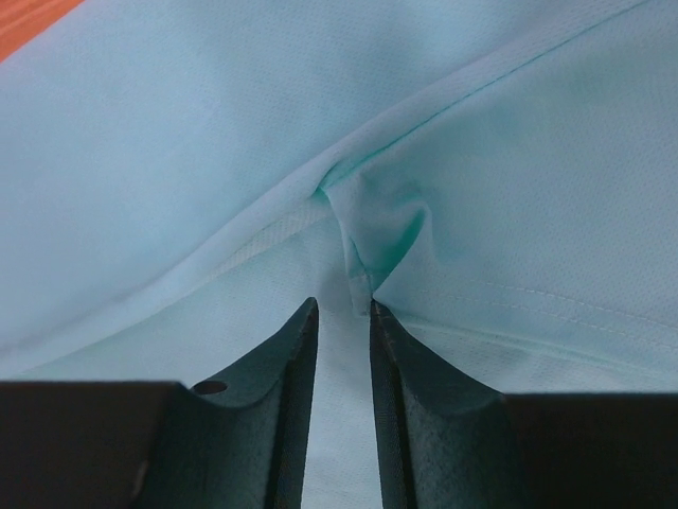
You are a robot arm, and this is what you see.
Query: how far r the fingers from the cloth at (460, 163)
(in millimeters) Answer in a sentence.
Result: The fingertips are 65 millimetres from the cloth at (460, 163).
